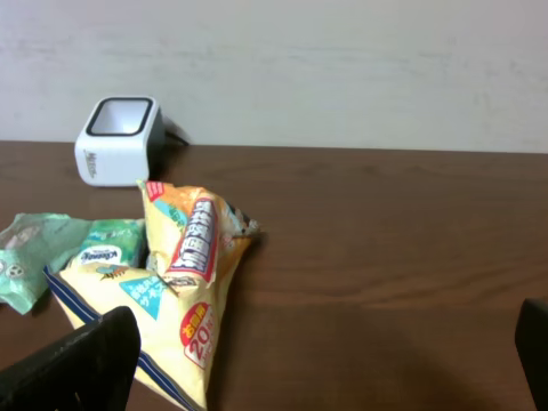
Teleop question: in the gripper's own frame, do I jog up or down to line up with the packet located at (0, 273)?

Down.

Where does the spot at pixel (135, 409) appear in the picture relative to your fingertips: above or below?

Below.

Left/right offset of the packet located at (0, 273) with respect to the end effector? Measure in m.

0.254 m left.

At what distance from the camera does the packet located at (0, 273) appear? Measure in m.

0.289 m.

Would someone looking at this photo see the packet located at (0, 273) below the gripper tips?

No.

